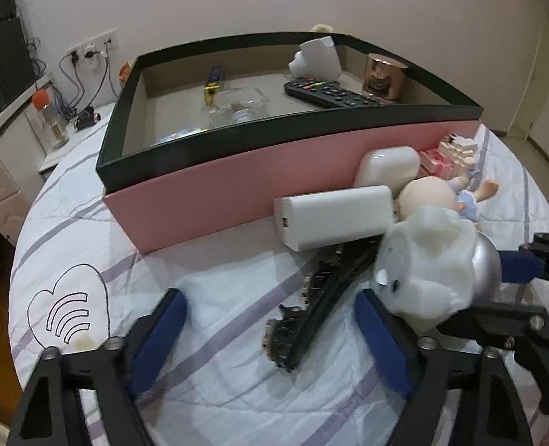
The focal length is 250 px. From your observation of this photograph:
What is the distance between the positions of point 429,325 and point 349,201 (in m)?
0.060

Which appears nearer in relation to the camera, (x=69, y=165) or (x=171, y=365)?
(x=171, y=365)

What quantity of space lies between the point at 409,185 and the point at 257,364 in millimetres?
117

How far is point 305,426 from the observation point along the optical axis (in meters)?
0.074

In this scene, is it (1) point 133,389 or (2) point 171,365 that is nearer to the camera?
(1) point 133,389

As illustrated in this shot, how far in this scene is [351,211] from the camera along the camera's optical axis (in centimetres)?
10.3

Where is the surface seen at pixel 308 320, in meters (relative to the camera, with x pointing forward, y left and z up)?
(0.094, -0.014, -0.039)

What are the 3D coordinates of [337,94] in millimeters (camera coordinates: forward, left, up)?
(207, -59, 119)

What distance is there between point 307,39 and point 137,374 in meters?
0.368

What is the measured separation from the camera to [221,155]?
3.96 inches

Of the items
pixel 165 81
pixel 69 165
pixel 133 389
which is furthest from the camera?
pixel 165 81

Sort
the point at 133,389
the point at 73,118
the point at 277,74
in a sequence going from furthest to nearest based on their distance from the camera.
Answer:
the point at 73,118 → the point at 277,74 → the point at 133,389

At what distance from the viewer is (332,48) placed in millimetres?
228

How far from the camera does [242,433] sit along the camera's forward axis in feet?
0.234

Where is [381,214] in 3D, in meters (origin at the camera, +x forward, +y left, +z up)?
(0.105, -0.048, 0.004)

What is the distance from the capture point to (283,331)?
0.093m

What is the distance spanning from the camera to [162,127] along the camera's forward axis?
0.646ft

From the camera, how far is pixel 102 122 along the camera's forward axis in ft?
0.734

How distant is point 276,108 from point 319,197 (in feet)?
0.487

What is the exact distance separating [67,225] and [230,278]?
0.403 ft

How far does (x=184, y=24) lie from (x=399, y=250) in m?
1.123

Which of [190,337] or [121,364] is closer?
[121,364]

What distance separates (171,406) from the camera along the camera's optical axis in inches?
2.99
